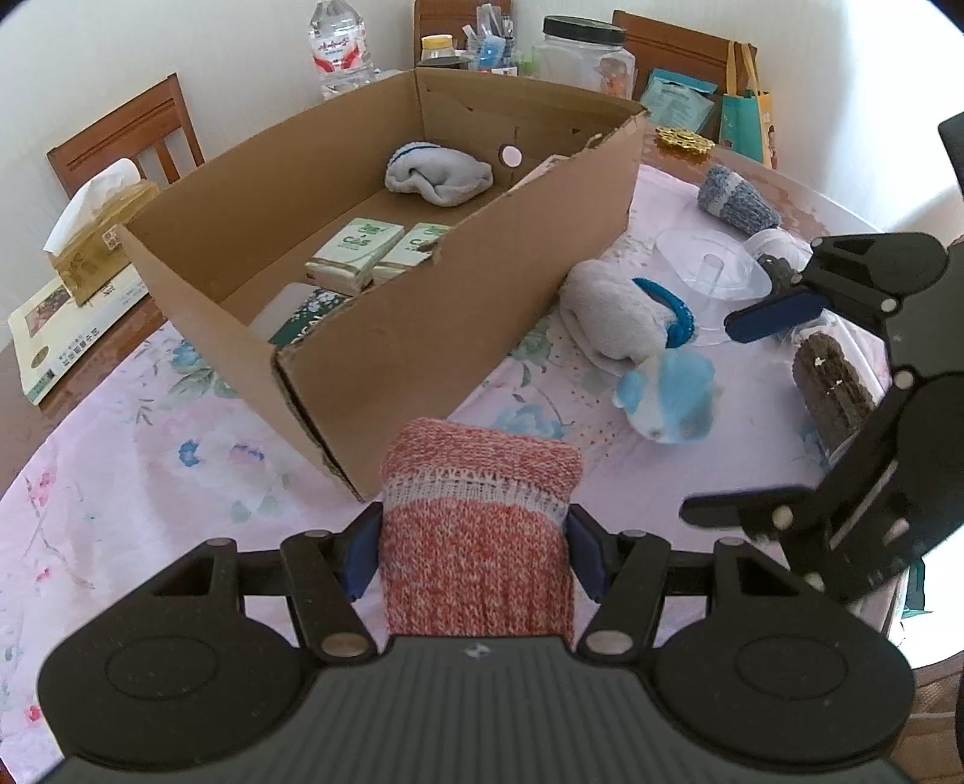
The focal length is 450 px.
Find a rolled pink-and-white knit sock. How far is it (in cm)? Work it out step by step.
Position in the image: (479, 531)
Edge pixels: (384, 525), (564, 532)
Size in pixels = √((564 - 384)² + (532 - 525)²) = 180 px
Actual size ≈ 5.6 cm
Depth = focal length × actual size / size in pixels = 450 × 5.6 / 180 = 14.0 cm
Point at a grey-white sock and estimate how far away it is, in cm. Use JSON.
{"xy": [440, 178], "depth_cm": 32.8}
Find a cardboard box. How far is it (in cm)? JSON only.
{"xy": [422, 338], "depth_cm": 16.7}
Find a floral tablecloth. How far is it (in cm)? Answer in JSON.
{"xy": [151, 483], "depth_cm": 21.1}
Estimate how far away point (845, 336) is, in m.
0.204
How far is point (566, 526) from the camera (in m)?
0.140
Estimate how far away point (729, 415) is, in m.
0.224
